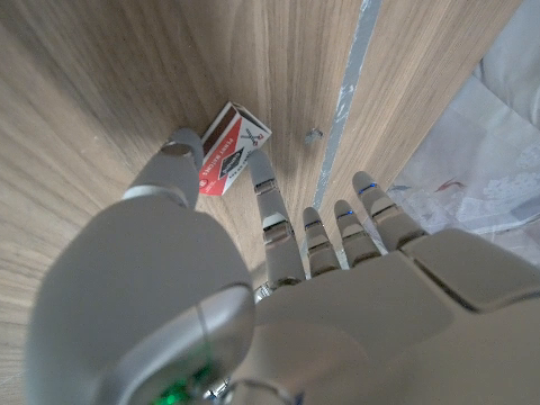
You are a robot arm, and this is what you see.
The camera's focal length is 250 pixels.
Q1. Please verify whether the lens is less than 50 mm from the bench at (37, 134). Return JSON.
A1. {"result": false}

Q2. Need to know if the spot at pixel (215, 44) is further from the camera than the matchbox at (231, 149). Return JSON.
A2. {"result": false}

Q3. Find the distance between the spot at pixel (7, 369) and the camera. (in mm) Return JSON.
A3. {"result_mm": 208}

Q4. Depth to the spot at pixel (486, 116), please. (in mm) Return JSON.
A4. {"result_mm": 335}

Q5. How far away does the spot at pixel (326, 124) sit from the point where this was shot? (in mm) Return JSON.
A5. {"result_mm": 214}

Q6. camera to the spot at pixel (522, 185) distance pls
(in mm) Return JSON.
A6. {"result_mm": 324}

